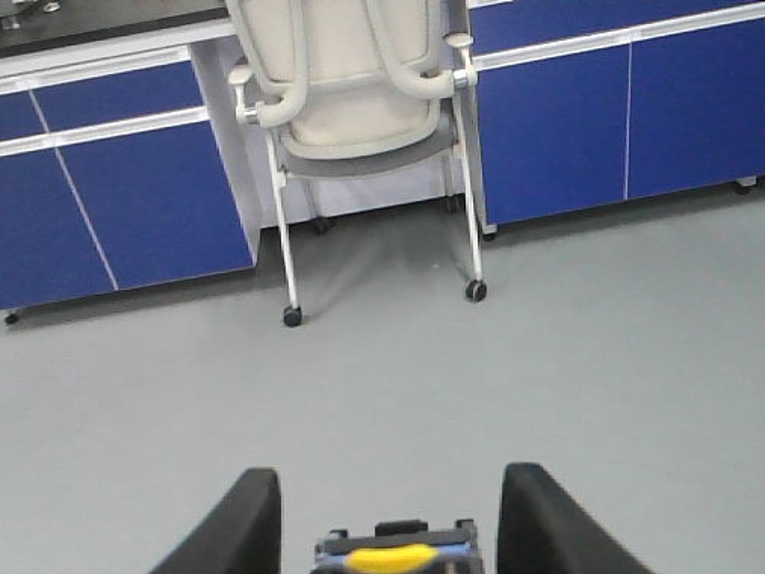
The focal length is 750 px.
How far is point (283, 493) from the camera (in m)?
1.474
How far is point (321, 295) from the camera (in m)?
2.079
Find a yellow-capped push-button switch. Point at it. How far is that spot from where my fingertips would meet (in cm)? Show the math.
Where the fingertips would meet: at (398, 516), depth ~ 12.0 cm
Yellow-capped push-button switch: at (401, 559), depth ~ 10.6 cm
Ahead = object depth - fingertip depth = 10.6 - 12.0 = -1.4 cm
Right of the fingertips ~ 0.0 cm
Down from the fingertips ~ 0.3 cm
Distance = sqrt(ahead**2 + right**2 + down**2) = sqrt((-1.4)**2 + 0.0**2 + 0.3**2) = 1.4 cm
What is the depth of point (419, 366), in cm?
174.6
